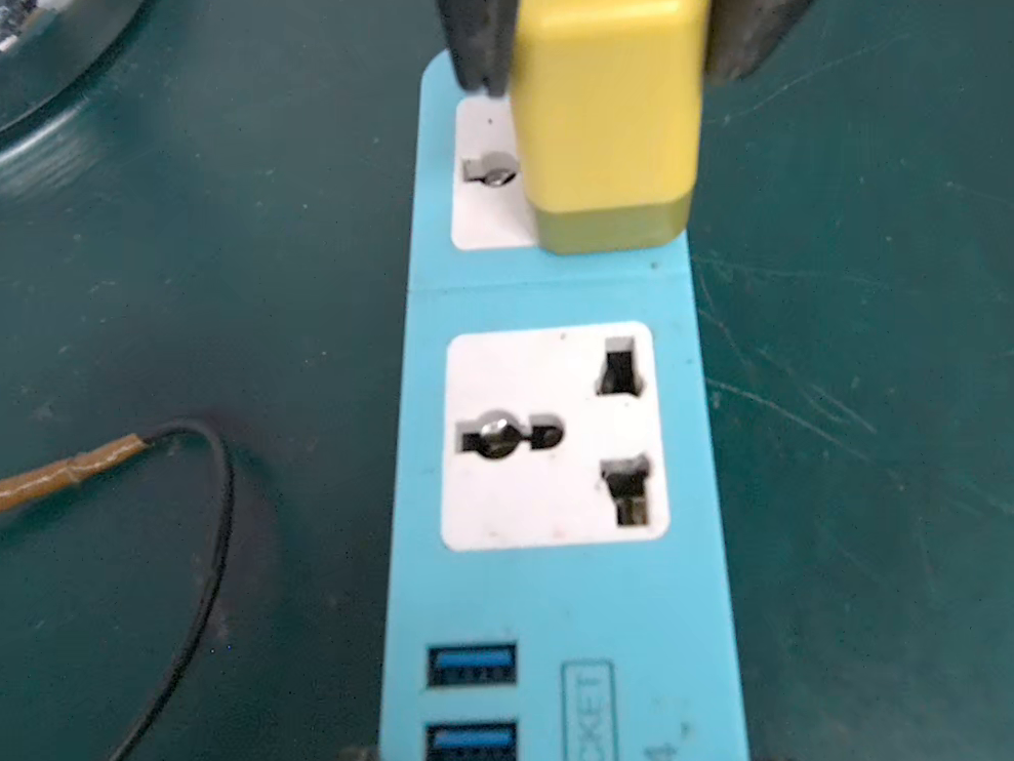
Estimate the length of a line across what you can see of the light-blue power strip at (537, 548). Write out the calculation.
Physical span ≈ 4.3 cm
Edges: (393, 548), (722, 548)
Span in the image = 722 - 393 = 329 px
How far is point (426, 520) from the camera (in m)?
0.092
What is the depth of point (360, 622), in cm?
12.4
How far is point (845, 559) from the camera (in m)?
0.122
